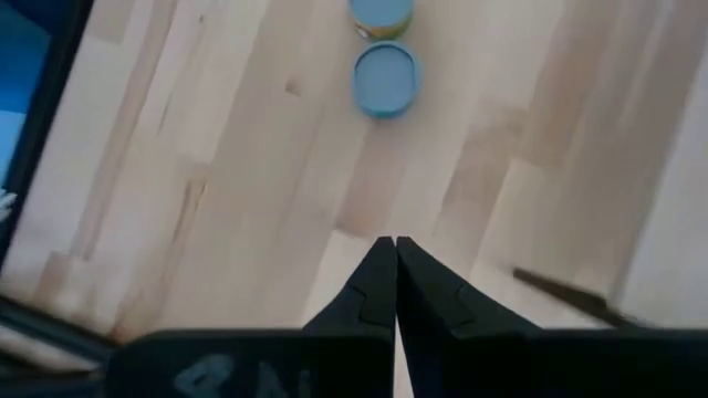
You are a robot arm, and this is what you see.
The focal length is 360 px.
Prompt: the depth at pixel <65, 294> (m)? Digits only.
Response: 0.382

Prompt: How far off is pixel <308, 114> from whoever took this picture (m)? Digits only.
Response: 0.364

Prompt: What is the depth value of pixel <341, 119> (m)? Digits only.
Response: 0.362

